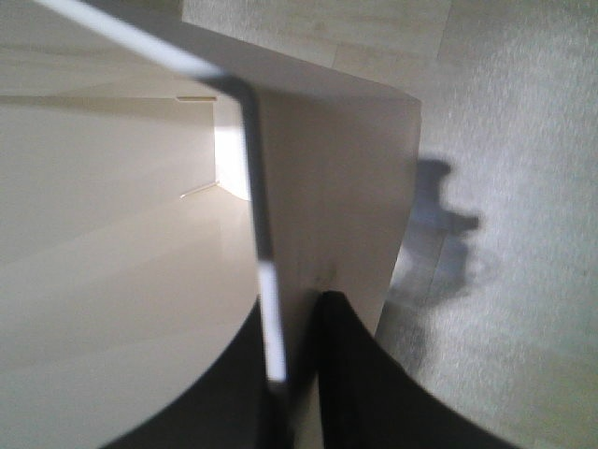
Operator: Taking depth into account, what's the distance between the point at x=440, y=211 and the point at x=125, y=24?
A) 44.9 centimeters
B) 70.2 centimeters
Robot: B)
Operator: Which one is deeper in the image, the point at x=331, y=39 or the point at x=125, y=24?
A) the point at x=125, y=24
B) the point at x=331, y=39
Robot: B)
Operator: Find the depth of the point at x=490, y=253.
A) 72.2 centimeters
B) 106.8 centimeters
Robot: A)
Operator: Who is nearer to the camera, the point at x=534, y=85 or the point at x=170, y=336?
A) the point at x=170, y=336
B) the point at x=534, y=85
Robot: A)
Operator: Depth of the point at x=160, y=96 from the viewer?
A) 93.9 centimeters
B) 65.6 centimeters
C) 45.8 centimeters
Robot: C)
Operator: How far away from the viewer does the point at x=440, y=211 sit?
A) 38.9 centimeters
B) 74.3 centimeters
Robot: B)
